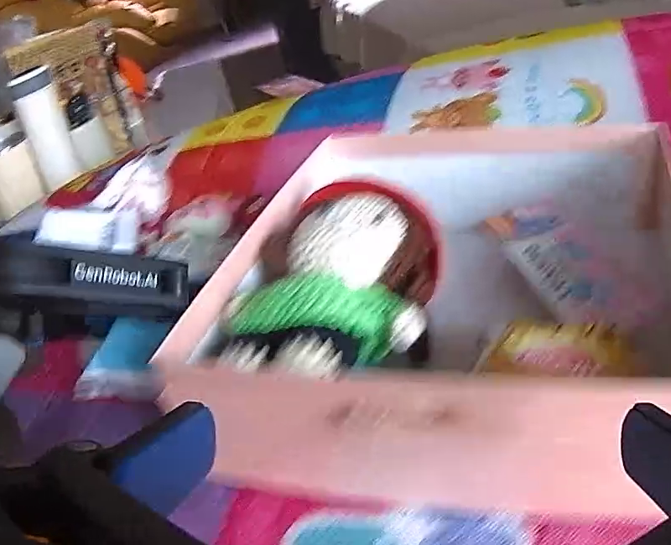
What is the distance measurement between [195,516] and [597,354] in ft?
0.560

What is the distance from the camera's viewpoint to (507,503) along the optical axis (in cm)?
19.9

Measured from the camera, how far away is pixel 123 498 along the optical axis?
0.076 meters

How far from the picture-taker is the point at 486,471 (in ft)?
0.630

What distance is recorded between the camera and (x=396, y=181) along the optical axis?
35.3 cm

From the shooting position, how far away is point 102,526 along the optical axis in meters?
0.069

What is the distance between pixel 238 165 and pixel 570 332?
13.75 inches

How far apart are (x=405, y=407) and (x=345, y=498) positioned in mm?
62

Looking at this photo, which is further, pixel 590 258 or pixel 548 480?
pixel 590 258

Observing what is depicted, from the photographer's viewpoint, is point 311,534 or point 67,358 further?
point 67,358

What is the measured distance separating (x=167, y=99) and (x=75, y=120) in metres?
0.460

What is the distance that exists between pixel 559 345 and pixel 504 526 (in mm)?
69

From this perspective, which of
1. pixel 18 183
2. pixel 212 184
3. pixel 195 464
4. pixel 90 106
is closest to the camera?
pixel 195 464

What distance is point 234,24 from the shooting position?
3.846m

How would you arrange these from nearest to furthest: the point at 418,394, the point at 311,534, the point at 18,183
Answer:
the point at 418,394 → the point at 311,534 → the point at 18,183

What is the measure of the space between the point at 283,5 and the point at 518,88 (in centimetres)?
207.3

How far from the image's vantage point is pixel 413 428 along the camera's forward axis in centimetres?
19.1

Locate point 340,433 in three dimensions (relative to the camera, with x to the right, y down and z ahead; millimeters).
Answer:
(1, 53, 202)

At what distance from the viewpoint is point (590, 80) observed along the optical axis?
0.432 m

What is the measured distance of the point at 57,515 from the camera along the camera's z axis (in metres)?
0.078

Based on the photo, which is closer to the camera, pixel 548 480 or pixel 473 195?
pixel 548 480

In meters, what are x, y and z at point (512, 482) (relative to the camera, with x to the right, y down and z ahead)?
(0.057, 0.070, 0.191)

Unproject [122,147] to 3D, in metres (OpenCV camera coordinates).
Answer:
(-0.379, -0.215, 1.040)
